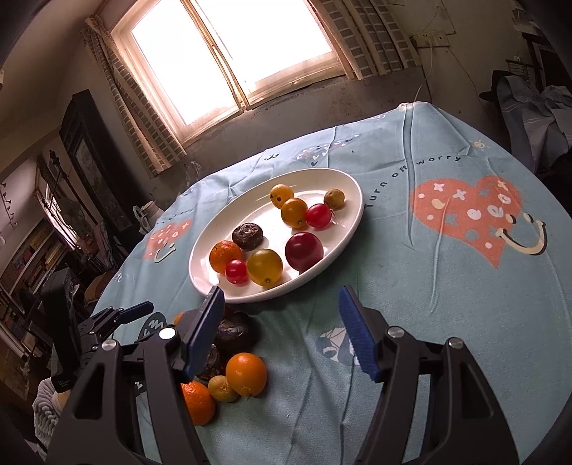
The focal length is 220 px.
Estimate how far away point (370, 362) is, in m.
0.07
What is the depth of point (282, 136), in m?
1.07
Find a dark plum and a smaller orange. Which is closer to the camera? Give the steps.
Dark plum: pixel (304, 250), depth ~ 20.9 cm
Smaller orange: pixel (247, 374), depth ~ 14.2 cm
Comparison: 14.2 < 20.9
Closer: smaller orange
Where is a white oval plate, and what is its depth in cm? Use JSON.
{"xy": [200, 265], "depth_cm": 29.9}
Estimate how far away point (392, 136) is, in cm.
35.5
